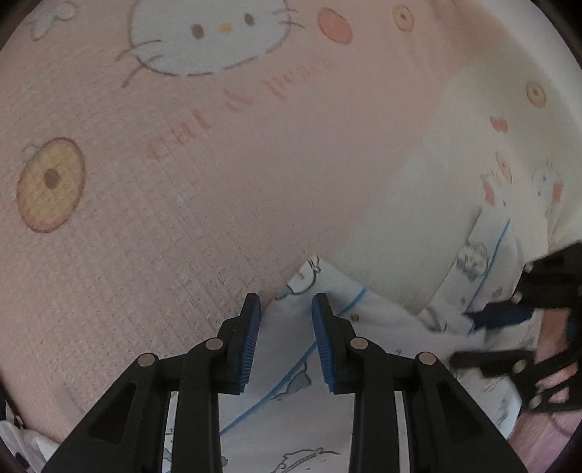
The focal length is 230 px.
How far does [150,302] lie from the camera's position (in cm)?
11.8

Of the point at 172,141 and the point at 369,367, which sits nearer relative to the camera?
the point at 369,367

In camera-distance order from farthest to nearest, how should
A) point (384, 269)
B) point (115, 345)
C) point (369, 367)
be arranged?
1. point (384, 269)
2. point (115, 345)
3. point (369, 367)

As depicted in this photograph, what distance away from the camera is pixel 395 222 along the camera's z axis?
168 mm

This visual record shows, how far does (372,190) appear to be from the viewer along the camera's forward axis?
0.17 meters

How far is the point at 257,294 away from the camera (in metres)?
0.13

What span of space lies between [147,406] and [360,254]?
0.15m

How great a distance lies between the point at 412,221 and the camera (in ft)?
0.56

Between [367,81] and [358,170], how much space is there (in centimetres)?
13.0

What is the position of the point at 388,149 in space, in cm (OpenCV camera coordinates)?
(8.8, -7.9, 18.4)

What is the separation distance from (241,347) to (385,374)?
54 mm

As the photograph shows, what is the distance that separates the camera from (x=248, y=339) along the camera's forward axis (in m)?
0.09

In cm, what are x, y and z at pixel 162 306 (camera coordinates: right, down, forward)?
(-7.8, 4.2, 12.0)

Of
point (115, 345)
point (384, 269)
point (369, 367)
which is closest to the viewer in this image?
point (369, 367)

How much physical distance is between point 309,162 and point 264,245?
0.07 meters

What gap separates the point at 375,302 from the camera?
141mm

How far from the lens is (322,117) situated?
6.91 inches

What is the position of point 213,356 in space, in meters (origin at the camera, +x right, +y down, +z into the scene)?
(-0.028, 0.043, 0.072)

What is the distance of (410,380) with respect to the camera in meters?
0.06

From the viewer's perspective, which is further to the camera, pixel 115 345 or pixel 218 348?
pixel 115 345

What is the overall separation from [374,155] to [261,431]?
8.82 inches

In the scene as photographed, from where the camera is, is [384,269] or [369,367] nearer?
[369,367]

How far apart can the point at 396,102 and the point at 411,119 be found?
2.6 cm
